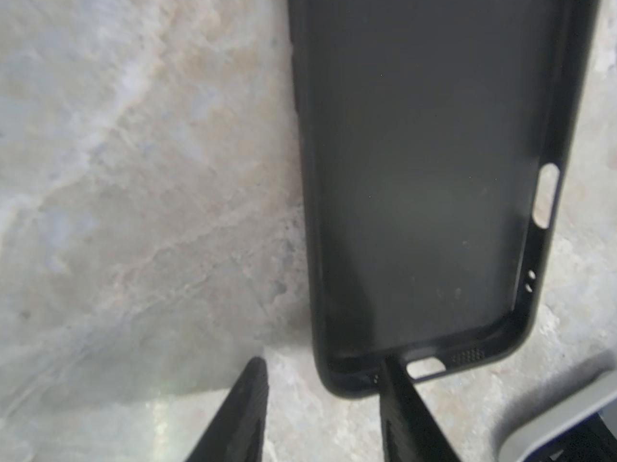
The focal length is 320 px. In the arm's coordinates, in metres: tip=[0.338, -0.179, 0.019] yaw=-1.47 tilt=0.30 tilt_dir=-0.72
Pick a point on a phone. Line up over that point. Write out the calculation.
Phone: pixel (592, 433)
Going straight down, the gripper lands at: (316, 364)
Offset right in the image ~ 0.111 m
Offset up in the image ~ -0.048 m
Image right, in the arm's axes = (cos(yaw), sin(yaw)) = (cos(-1.47), sin(-1.47)) = (0.101, -0.995)
Image up, in the arm's axes = (-sin(yaw), cos(yaw)) = (0.995, 0.101)
Move = offset right * image right + offset up * image up = 0.111 * (0.101, -0.995) + (-0.048) * (0.995, 0.101) = (-0.037, -0.115) m
Goal = tip + move = (0.338, -0.179) + (-0.037, -0.115) = (0.301, -0.294) m
Length of the move = sqrt((-0.037)**2 + (-0.115)**2) = 0.121 m
Lined up already (within 0.02 m)? 0.121 >= 0.02, so no
